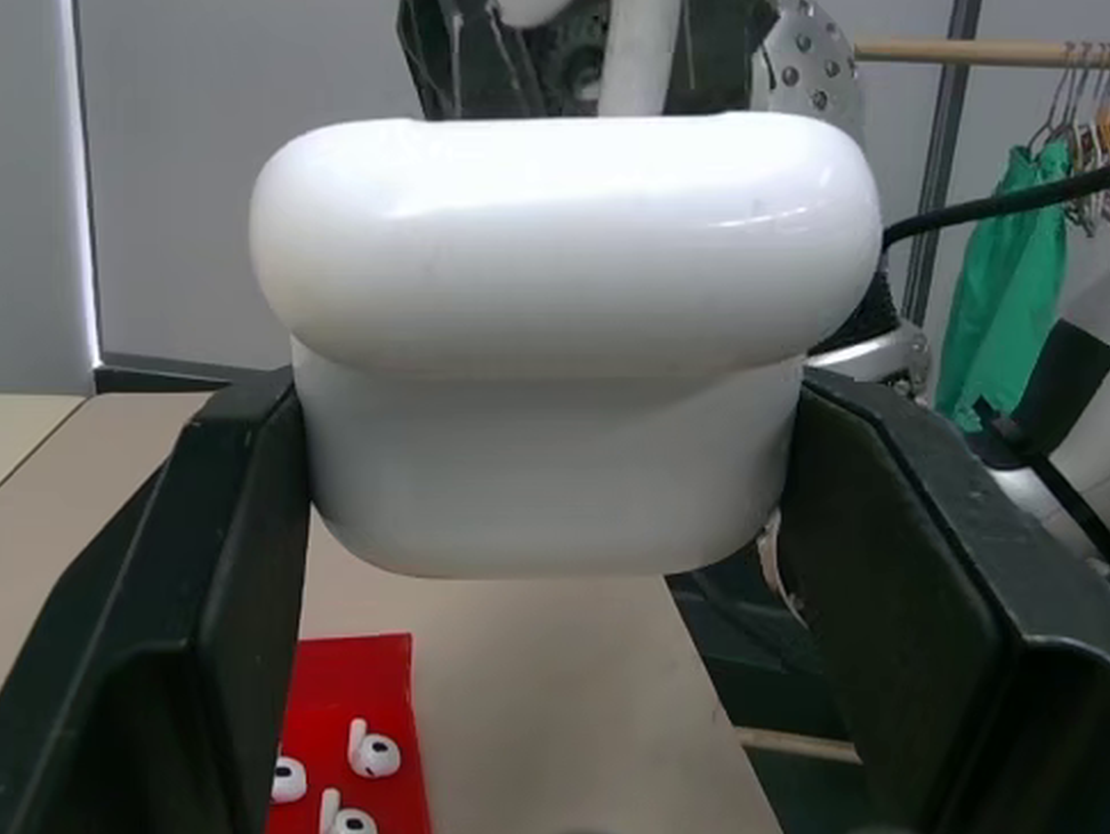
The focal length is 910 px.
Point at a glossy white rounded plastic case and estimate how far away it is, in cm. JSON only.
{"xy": [551, 321], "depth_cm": 7.1}
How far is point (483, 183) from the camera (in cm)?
7.0
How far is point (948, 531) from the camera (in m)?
0.07
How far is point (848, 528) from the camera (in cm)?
8.0
